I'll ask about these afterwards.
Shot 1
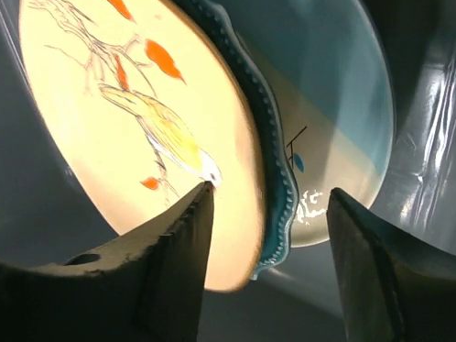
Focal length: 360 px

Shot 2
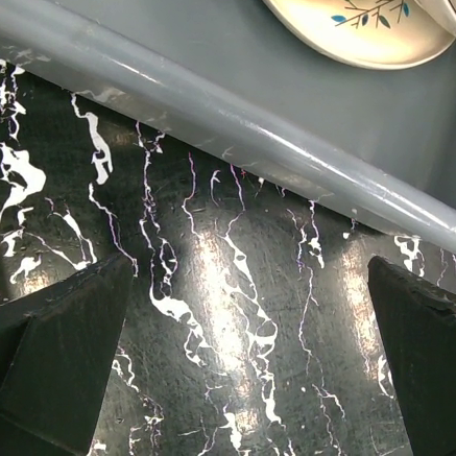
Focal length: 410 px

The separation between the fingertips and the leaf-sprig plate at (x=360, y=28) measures 10 inches.
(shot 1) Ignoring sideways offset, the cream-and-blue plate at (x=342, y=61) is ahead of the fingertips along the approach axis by 2 inches.
